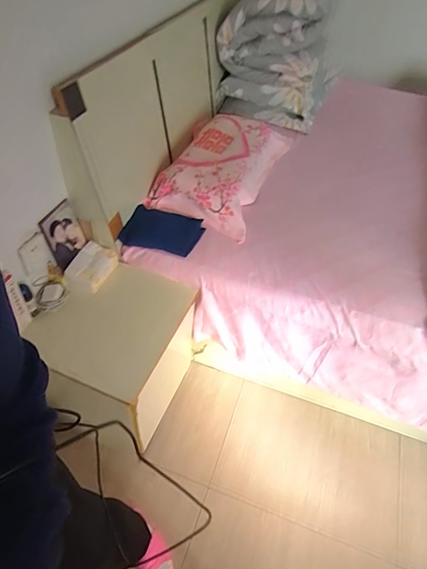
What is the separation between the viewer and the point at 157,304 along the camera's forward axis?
107.2 cm

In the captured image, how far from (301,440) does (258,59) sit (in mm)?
1431

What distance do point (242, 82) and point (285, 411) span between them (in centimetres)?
126.9

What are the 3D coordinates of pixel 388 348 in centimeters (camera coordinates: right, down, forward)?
(46.2, 16.9, 101.2)

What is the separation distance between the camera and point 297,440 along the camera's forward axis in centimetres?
133.6

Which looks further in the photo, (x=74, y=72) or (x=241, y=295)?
(x=241, y=295)

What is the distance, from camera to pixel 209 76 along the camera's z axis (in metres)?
1.484

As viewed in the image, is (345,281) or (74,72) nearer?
(74,72)

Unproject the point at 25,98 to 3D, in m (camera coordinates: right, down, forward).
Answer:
(-0.438, -0.435, 0.894)

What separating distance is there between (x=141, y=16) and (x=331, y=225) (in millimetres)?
858

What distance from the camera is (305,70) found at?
1.436 meters

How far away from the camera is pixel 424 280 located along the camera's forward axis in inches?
44.28

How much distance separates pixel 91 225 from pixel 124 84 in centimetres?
45.6

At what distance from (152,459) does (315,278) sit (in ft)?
2.519

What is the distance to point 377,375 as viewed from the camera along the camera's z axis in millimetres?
1092

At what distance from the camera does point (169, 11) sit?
41.17 inches

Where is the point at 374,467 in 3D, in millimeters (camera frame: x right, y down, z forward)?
(532, 608, 1267)

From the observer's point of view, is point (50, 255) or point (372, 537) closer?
point (50, 255)

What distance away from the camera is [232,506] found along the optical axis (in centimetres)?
117.7

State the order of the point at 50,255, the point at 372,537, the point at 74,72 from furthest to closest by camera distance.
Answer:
the point at 372,537 → the point at 50,255 → the point at 74,72

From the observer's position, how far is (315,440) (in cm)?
133.2

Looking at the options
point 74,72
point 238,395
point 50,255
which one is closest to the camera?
point 74,72

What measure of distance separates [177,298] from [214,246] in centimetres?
19.4
